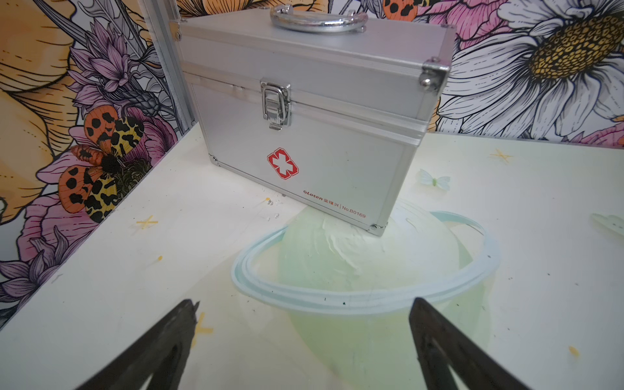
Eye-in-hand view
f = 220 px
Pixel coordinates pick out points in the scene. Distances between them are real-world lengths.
| the spot at (389, 357) ↔ the spot at (450, 157) distance | 29 cm |
| depth to the spot at (389, 357) | 16 cm |
| camera proximity the spot at (491, 76) vs the spot at (382, 106) | The spot at (382, 106) |
| more distant: the spot at (403, 218) or the spot at (485, 93) | The spot at (485, 93) |
